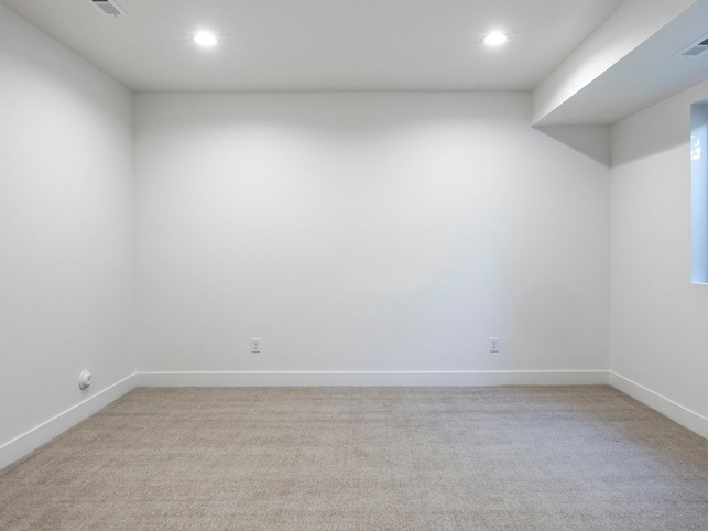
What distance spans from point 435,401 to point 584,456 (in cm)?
142

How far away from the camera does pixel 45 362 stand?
3.77m

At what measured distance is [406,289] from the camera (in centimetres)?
487

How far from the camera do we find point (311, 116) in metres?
4.89

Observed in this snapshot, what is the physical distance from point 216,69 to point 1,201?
1.79 m

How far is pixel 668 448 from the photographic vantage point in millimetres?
3191

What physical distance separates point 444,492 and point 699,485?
4.34 ft

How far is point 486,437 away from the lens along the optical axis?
3535mm

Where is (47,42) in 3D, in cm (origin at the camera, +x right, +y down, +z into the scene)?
(-198, -147, 369)

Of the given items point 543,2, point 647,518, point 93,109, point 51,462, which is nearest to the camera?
point 647,518

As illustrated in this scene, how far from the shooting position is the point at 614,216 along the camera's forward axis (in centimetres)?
459

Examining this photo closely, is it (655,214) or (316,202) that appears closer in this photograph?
(655,214)

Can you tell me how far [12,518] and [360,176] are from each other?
3286 mm

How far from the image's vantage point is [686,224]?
351cm

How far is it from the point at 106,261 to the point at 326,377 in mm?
2039

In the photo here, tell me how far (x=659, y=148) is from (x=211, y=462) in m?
3.75

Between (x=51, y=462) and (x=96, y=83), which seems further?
(x=96, y=83)

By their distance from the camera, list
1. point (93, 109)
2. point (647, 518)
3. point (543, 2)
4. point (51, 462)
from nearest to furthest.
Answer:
point (647, 518), point (543, 2), point (51, 462), point (93, 109)

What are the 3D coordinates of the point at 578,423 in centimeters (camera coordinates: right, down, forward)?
(158, 110, 372)

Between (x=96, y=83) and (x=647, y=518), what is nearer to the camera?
(x=647, y=518)

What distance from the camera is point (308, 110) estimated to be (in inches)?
192

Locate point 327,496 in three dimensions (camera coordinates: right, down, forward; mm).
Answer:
(-113, 1134, 2814)

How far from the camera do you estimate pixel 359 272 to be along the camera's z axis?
16.1 ft
